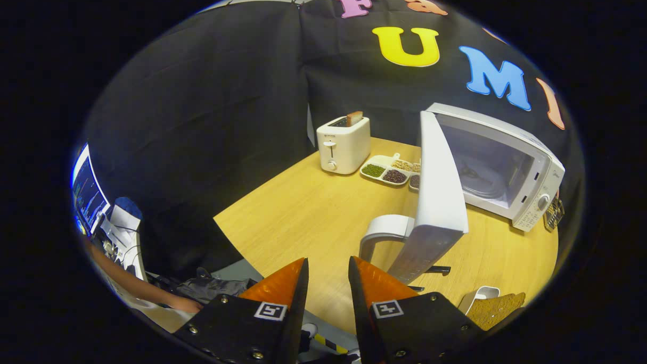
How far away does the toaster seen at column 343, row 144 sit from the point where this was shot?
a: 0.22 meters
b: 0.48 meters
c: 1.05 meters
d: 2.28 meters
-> b
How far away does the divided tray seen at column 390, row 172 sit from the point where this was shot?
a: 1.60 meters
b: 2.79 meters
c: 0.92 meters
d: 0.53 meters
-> d
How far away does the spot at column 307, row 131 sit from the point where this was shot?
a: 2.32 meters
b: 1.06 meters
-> b
